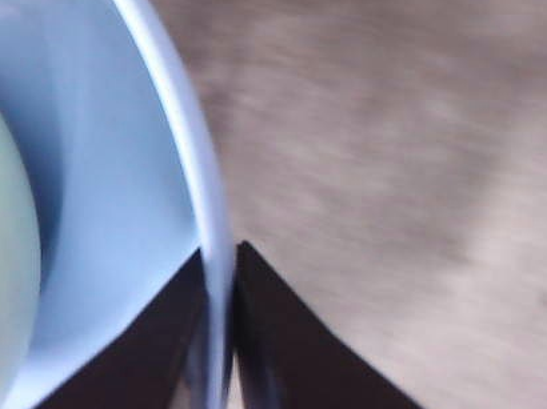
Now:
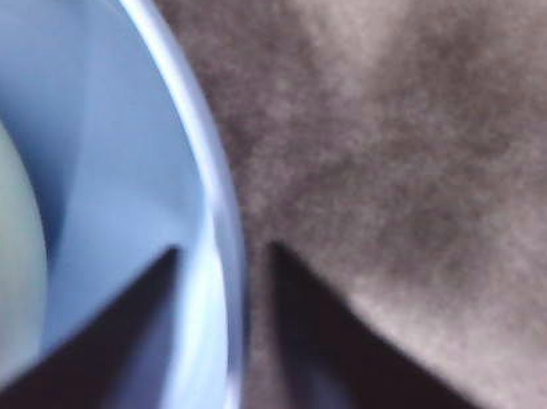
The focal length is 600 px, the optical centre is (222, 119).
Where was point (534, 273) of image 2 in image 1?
[271, 158]
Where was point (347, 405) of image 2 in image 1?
on the gripper
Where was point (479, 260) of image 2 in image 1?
[247, 155]
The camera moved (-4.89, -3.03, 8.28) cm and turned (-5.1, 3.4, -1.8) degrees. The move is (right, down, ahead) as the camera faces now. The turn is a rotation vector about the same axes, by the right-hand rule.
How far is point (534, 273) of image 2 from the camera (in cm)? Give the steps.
Same point in image 1: (271, 158)
Lens distortion: small
Corrected for the turn = (271, 158) rotated by (5.1, -3.4, 1.8) degrees = (235, 105)
Shift in x = 235 − 534 = -299 px
Pixels from centre = 235 − 222 = 13 px
Depth = (focal length × move right − pixels from centre × move ahead) / shift = (600 × (-4.89) − 13 × 8.28) / (-299) = (-2934 − 107.64) / (-299) = -3041.64 / (-299) = 10.2 cm
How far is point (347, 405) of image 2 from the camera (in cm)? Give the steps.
Same point in image 1: it moves with the camera, so can't triangulate
Estimated depth ≈ 7.0 cm
